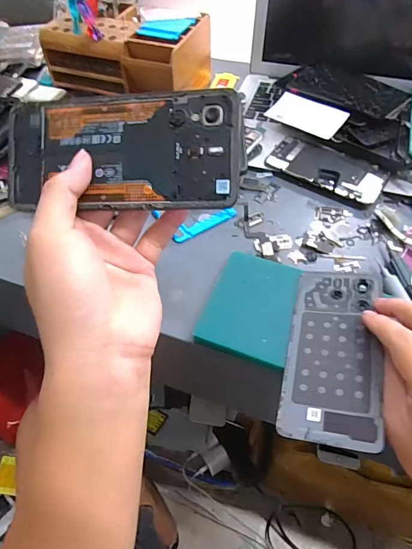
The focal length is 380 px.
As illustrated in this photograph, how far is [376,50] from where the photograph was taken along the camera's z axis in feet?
2.904

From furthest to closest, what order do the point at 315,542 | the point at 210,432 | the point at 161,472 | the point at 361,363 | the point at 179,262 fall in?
the point at 161,472, the point at 315,542, the point at 210,432, the point at 179,262, the point at 361,363

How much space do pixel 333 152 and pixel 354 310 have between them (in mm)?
250

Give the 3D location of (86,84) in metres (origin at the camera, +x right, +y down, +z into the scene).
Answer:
(-0.184, -0.292, 0.590)

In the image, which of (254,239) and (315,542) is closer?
(254,239)

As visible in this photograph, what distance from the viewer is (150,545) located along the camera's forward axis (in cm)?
48.7

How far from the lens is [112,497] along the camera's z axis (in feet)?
0.798

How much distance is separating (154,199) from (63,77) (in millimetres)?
447

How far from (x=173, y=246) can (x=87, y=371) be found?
23.2 cm

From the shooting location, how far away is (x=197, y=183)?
0.802ft

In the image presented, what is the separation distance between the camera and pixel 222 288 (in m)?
0.372

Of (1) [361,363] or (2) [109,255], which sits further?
(1) [361,363]

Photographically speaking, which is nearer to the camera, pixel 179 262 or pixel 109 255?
pixel 109 255

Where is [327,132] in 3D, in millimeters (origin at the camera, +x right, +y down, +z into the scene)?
(158, -185, 499)

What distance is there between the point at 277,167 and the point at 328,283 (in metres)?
0.190

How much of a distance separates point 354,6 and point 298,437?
1.169 m

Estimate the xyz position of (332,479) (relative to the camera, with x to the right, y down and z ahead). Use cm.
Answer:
(29.9, 48.6, 90.5)

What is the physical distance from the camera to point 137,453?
0.822 feet

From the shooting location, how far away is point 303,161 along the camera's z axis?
485mm

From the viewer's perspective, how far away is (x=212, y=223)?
17.46 inches

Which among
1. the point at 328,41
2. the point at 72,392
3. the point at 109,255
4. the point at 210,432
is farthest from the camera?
the point at 328,41

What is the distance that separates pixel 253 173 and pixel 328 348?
0.868 ft

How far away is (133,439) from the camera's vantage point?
0.244 m
